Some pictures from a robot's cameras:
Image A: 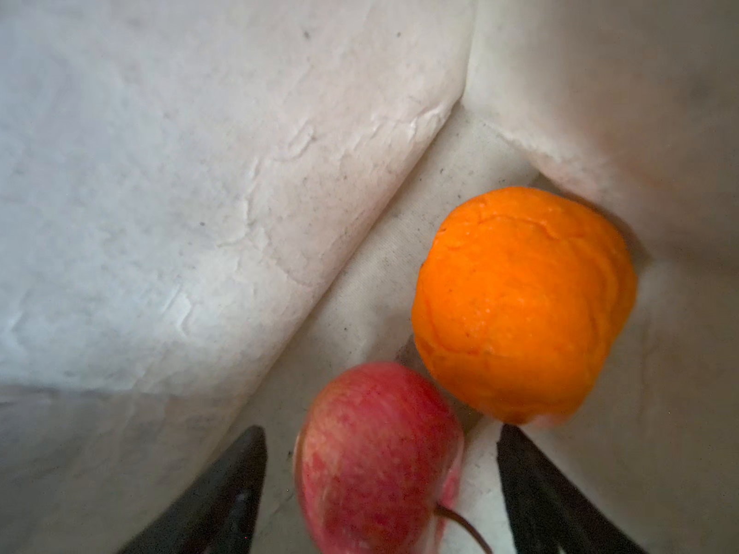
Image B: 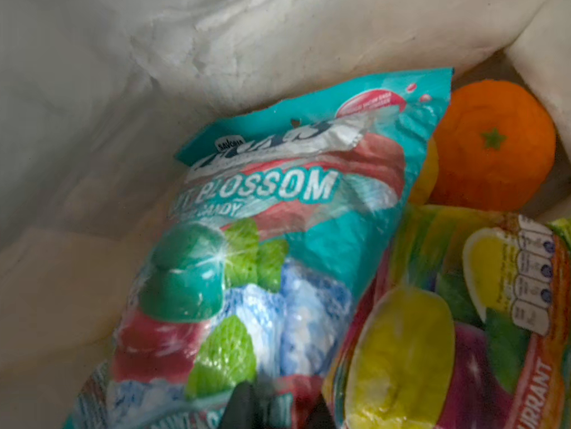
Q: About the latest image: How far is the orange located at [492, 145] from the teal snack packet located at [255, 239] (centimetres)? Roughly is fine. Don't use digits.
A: fourteen centimetres
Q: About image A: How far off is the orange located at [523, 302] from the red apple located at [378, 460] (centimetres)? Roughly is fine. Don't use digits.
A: six centimetres
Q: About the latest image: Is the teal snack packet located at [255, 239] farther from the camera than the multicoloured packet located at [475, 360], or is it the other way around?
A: the multicoloured packet
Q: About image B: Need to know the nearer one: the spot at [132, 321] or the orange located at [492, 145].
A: the spot at [132, 321]
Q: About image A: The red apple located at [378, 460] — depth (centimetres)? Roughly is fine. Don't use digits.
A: nine centimetres
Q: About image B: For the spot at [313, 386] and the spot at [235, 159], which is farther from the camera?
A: the spot at [235, 159]
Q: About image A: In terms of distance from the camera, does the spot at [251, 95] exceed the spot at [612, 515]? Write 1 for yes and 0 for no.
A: 0
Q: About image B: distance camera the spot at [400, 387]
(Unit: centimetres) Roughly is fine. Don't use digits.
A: thirteen centimetres
